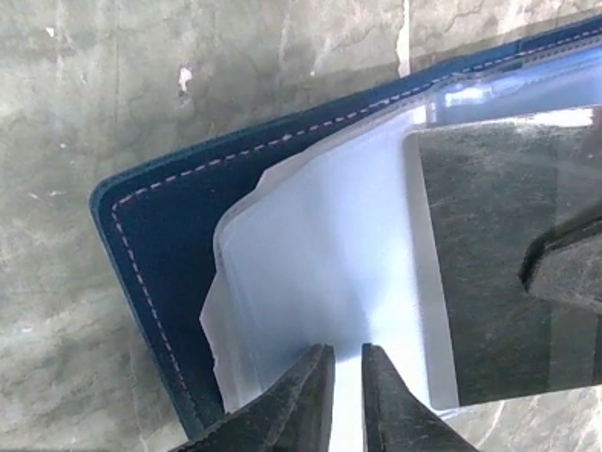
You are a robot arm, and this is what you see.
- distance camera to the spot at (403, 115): 5.1 in.
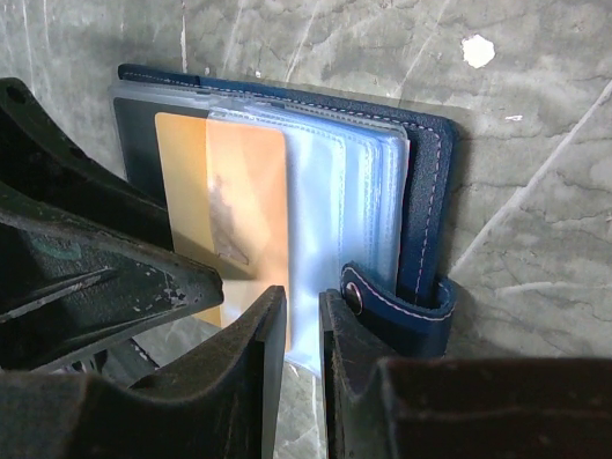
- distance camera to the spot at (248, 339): 3.8 in.
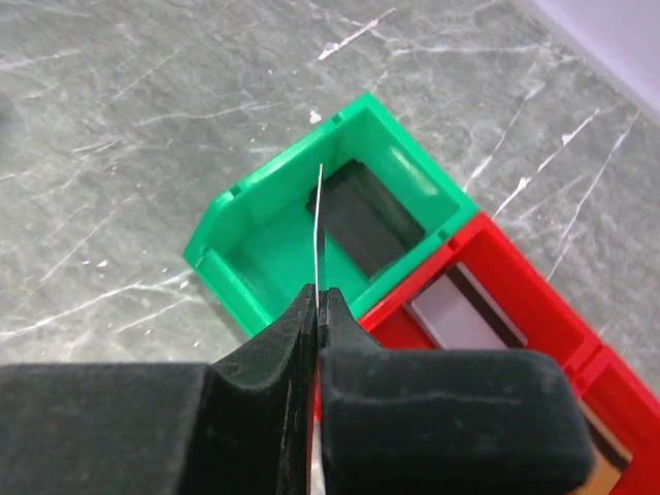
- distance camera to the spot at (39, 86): 14.1 in.
